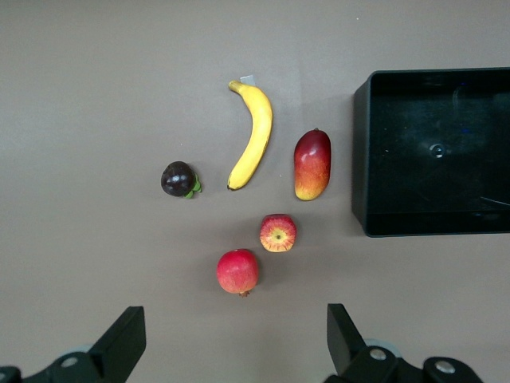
The gripper tips — how far from the long yellow banana? Reply in plain English. -> It measures 41.9 centimetres.
Teleop question: on the wrist feed, do I drive up or down to aim at the fruit group at (312, 152)? Reply in plain English. -> Looks like up.
Would the gripper have to move left or right to meet the fruit group at (312, 152)? Reply in plain English. -> From what I can see, right.
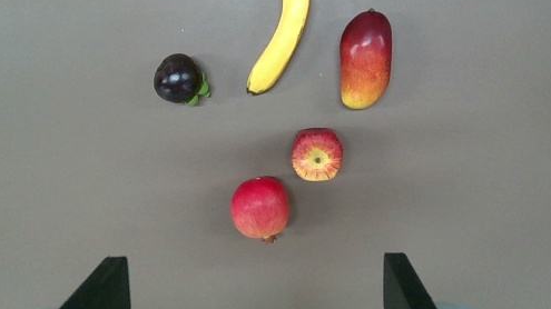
The gripper tips — how far from the fruit group at (316, 158)? Reply in plain English. -> It measures 36.5 centimetres.
